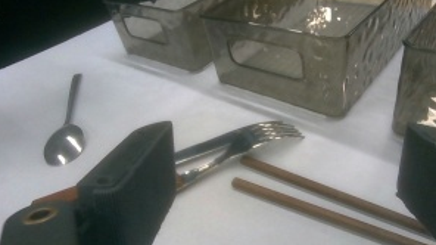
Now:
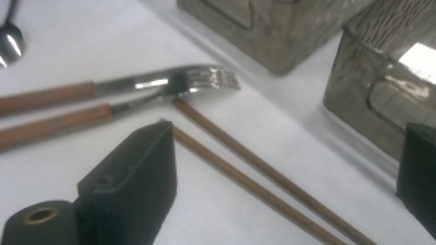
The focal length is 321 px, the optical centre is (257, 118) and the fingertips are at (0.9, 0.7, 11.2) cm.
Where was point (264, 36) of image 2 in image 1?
[318, 81]
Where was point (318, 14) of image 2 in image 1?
[364, 52]
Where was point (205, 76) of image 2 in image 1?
[262, 131]
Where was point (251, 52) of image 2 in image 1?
[304, 103]
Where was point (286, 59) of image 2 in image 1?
[342, 101]
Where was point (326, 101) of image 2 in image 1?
[395, 126]
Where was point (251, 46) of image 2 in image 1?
[304, 96]
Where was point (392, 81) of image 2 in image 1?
out of view
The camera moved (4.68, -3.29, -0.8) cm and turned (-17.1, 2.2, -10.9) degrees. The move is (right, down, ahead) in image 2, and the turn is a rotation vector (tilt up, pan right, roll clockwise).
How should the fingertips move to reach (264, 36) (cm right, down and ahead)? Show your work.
In image 1: (318, 81)
Lens distortion: small
With the camera's turn undone = (318, 81) rotated by (17.1, -2.2, 10.9) degrees = (325, -9)
Parallax in x = 325 − 264 = 61 px
Pixels from centre = 325 − 257 = 68 px
Depth = (focal length × move right − pixels from centre × move ahead) ÷ parallax = (321 × 4.68 − 68 × (-0.8)) ÷ 61 = (1502.28 − (-54.4)) ÷ 61 = 1556.68 ÷ 61 = 25.5 cm
Right of the camera = (x − centre x) × depth ÷ focal length = (264 − 257) × 25.5 ÷ 321 = 0.6 cm
Down from the camera = (y − centre y) × depth ÷ focal length = (36 − 118) × 25.5 ÷ 321 = -6.5 cm
From the fingertips = (right, down, depth) − fingertips = (0.6, -6.5, 25.5) − (0.9, 0.7, 11.2) = (-0.3, -7.2, 14.3) cm
Between the fingers? no
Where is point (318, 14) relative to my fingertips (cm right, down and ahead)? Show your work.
In image 1: (364, 52)
Lens distortion: small
With the camera's turn undone = (364, 52) rotated by (17.1, -2.2, 10.9) degrees = (382, -32)
Parallax in x = 382 − 318 = 64 px
Pixels from centre = 382 − 257 = 125 px
Depth = (focal length × move right − pixels from centre × move ahead) ÷ parallax = (321 × 4.68 − 125 × (-0.8)) ÷ 64 = (1502.28 − (-100)) ÷ 64 = 1602.28 ÷ 64 = 25.0 cm
Right of the camera = (x − centre x) × depth ÷ focal length = (318 − 257) × 25.0 ÷ 321 = 4.8 cm
Down from the camera = (y − centre y) × depth ÷ focal length = (14 − 118) × 25.0 ÷ 321 = -8.1 cm
From the fingertips = (right, down, depth) − fingertips = (4.8, -8.1, 25.0) − (0.9, 0.7, 11.2) = (3.9, -8.8, 13.8) cm
Between the fingers? no
